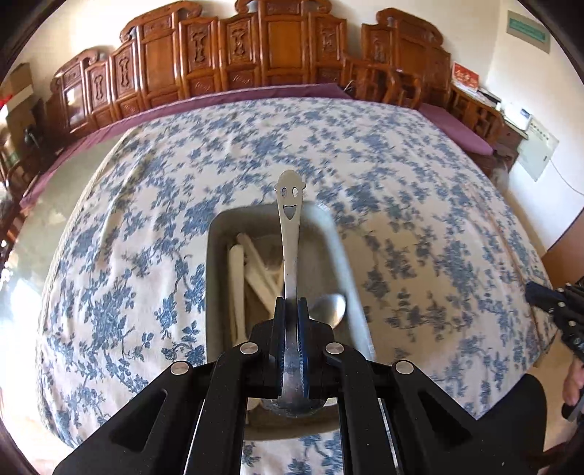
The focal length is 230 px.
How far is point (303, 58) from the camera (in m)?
0.894
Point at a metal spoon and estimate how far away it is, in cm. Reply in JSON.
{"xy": [329, 307], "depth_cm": 18.9}
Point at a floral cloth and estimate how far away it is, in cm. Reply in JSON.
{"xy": [442, 259], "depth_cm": 25.6}
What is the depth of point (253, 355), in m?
0.076
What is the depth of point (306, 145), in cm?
39.1
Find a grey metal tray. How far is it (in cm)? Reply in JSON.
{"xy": [323, 264], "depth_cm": 24.7}
